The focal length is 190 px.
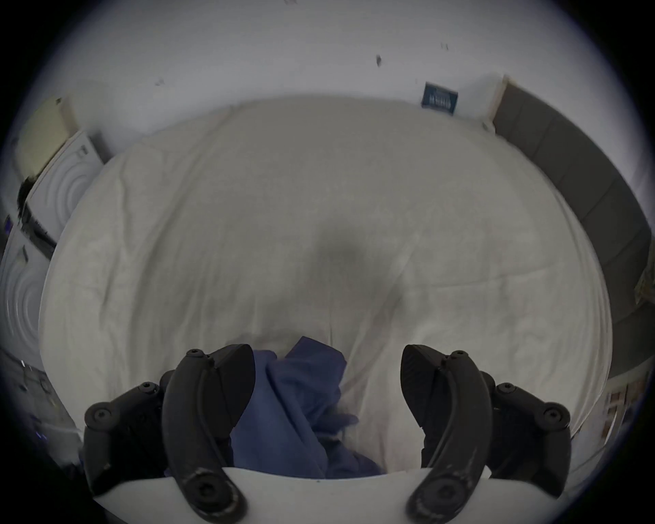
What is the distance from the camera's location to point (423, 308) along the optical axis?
180 mm

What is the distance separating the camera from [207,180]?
26.8cm

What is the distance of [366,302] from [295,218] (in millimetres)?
129

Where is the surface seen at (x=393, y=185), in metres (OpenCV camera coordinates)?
(0.098, -0.115, 0.264)

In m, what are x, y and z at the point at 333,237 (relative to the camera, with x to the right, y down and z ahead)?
(0.007, -0.028, 0.217)

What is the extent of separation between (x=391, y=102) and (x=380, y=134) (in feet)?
1.332

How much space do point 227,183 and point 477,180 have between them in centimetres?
45.6

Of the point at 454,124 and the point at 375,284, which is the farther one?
the point at 454,124

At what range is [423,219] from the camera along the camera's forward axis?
0.765ft

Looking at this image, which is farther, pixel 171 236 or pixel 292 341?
pixel 171 236

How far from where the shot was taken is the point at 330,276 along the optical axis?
7.69 inches

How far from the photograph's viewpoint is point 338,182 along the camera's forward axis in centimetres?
26.3

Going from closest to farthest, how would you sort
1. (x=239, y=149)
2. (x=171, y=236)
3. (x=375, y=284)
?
1. (x=375, y=284)
2. (x=171, y=236)
3. (x=239, y=149)

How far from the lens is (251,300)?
181 mm

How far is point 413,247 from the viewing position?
213 mm

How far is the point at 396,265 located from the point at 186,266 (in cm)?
24.6

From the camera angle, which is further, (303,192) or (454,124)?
(454,124)

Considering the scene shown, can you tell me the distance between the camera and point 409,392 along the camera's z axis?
86 mm

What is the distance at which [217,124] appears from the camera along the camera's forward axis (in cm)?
41.6

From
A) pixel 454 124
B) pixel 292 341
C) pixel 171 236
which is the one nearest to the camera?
pixel 292 341

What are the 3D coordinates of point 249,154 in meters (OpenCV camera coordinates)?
(-0.145, -0.201, 0.305)

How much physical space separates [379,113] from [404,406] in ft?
2.114
